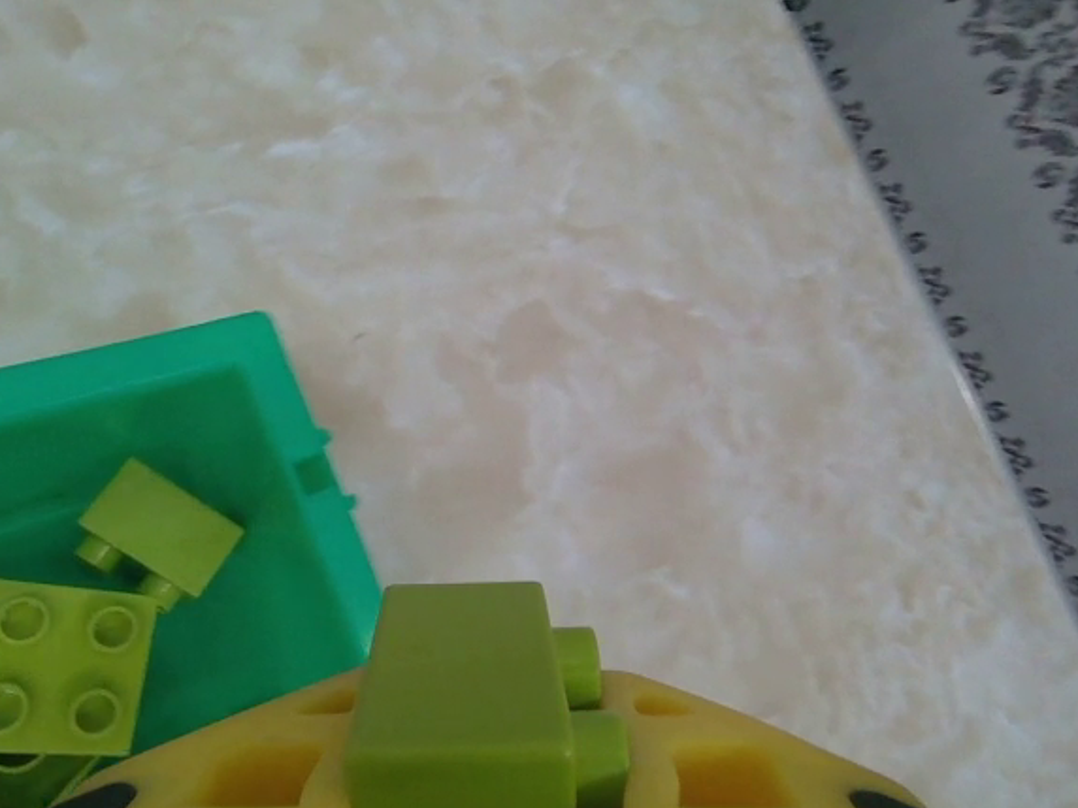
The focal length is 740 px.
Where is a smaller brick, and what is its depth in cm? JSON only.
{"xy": [163, 528], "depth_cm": 17.2}
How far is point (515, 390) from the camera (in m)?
0.266
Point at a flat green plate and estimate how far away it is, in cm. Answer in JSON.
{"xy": [6, 662], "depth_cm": 14.1}
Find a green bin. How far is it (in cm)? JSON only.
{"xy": [253, 385], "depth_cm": 14.4}
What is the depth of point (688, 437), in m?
0.297
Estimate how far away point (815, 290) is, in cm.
35.9
